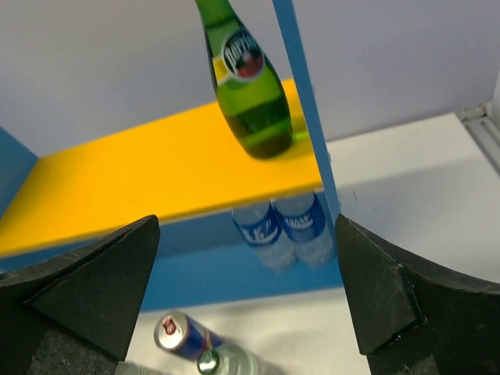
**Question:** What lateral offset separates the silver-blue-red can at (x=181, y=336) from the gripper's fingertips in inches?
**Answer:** left by 3.7 inches

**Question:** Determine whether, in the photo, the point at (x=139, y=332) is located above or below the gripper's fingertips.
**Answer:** below

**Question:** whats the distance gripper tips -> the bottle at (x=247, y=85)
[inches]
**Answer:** ~6.9 inches

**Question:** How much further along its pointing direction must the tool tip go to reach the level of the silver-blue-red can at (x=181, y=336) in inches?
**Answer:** ~0.9 inches

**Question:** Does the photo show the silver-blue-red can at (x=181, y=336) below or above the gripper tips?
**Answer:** below

